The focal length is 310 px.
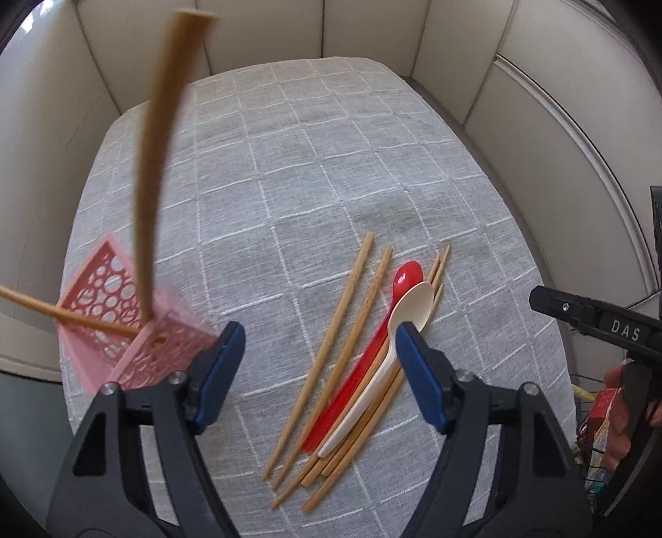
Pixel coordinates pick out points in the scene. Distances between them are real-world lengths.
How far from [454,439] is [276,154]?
31.7cm

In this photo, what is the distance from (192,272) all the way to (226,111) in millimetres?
265

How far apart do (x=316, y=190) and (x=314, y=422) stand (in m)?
0.222

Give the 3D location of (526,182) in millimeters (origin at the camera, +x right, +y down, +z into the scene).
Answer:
(611, -242, 578)

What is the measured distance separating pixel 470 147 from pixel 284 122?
2.561 ft

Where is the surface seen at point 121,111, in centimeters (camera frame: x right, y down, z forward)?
(-72.0, -55.1, 62.3)

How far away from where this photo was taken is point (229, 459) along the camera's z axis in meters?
0.161

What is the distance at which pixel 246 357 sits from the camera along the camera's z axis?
20.0 cm

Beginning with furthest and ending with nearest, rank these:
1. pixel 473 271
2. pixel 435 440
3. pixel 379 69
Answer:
pixel 379 69
pixel 473 271
pixel 435 440

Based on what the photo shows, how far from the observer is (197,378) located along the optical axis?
0.067m

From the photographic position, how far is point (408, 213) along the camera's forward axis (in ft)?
0.865

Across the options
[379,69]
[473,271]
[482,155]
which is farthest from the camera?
[482,155]

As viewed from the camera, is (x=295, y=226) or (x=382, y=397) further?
(x=295, y=226)

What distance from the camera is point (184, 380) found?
0.212 feet

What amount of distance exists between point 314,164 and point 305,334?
18.9cm

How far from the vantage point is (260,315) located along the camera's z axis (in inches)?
8.47

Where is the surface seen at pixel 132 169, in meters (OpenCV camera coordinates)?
(-0.271, -0.136, 0.290)

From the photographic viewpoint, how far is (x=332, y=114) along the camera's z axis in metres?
0.336

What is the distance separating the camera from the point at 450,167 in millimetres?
301

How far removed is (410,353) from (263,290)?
0.523ft

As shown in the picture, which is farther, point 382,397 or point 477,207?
point 477,207

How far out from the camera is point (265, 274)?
23.1 cm

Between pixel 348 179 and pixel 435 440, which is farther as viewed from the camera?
pixel 348 179
